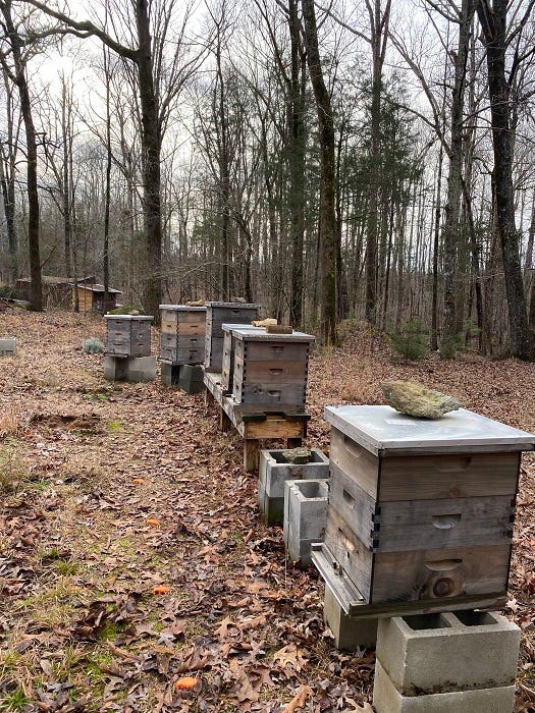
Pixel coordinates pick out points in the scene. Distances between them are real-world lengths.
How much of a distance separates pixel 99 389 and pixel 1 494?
4.78 metres

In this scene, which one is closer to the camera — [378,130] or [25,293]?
[378,130]

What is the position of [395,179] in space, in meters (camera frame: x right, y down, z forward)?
(4.13, -5.68, 16.50)

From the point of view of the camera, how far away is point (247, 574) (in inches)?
157

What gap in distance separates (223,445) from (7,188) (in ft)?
93.2

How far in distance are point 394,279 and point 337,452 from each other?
3035cm

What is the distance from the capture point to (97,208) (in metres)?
37.7

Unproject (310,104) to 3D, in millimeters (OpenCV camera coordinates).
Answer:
(1324, -7800, 15883)

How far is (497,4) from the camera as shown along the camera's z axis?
13469 mm

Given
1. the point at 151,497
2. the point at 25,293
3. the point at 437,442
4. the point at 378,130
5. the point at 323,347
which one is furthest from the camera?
the point at 25,293

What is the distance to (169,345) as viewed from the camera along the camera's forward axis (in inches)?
381

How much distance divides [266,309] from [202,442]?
13.4 metres

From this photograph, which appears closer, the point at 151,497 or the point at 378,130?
the point at 151,497

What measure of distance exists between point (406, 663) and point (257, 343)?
3.57 m

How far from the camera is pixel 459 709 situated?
2473mm

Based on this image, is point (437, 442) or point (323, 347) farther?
point (323, 347)

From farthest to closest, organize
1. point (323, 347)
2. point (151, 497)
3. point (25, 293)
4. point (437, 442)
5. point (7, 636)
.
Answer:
point (25, 293), point (323, 347), point (151, 497), point (7, 636), point (437, 442)

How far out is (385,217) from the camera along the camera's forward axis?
18859 mm

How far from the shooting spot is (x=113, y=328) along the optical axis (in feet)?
33.4

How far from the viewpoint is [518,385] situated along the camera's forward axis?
36.7ft

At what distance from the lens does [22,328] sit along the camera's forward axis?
16.9 m

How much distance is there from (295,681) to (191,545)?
1723 mm

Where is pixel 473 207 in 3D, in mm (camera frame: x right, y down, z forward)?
(10233, -7421, 25531)
